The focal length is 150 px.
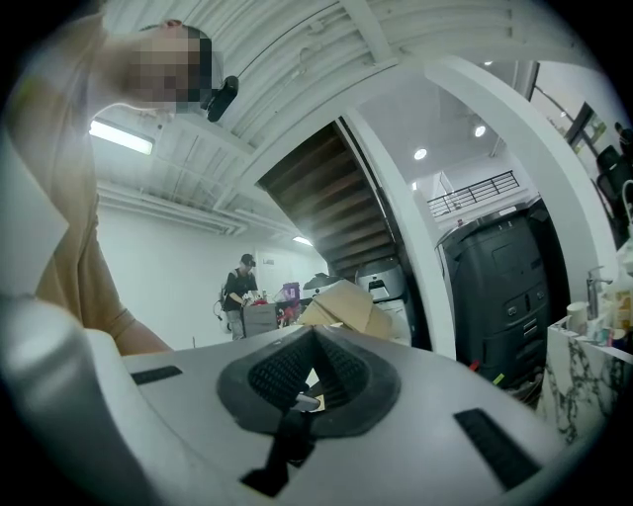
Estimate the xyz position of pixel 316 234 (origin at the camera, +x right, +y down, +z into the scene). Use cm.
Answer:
(1.1, -28.4, 256.9)

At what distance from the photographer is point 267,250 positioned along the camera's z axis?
3.566 meters

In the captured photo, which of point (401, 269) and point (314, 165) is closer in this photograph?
point (401, 269)

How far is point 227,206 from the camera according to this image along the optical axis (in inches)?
92.29

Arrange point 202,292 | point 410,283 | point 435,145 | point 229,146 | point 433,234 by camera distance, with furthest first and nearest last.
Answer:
1. point 435,145
2. point 202,292
3. point 410,283
4. point 433,234
5. point 229,146

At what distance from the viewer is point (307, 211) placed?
227.7cm

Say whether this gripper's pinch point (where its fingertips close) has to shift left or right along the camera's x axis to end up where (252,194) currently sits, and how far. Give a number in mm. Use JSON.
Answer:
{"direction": "left", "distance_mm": 916}

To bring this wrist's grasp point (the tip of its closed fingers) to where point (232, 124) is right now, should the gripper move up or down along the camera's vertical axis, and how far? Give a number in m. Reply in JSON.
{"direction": "up", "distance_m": 1.452}

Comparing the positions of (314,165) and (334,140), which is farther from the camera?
(314,165)

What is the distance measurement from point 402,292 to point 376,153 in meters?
1.301

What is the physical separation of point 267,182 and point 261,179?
0.146 metres

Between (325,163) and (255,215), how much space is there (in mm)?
1493

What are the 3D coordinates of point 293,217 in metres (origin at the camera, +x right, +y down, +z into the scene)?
(-0.356, -0.536, 2.363)

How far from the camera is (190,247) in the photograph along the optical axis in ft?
7.357

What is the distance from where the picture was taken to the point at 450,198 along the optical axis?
16.945 ft

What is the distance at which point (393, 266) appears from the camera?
1546mm

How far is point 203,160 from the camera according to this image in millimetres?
1521

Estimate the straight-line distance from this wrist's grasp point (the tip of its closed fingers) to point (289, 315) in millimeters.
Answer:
1076

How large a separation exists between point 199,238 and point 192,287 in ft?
2.979

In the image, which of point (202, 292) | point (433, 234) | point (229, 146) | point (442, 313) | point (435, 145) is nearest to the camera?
point (442, 313)

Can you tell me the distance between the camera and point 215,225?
2.550 m

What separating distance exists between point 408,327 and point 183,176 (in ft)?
10.498

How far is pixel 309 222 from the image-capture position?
2.388 m

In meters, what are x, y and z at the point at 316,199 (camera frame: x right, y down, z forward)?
(0.009, -0.743, 2.069)

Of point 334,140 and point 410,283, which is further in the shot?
point 410,283

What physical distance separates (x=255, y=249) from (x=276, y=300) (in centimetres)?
218.0

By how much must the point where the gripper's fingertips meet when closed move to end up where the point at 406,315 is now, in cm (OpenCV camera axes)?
(71.0, 45.0, 89.9)
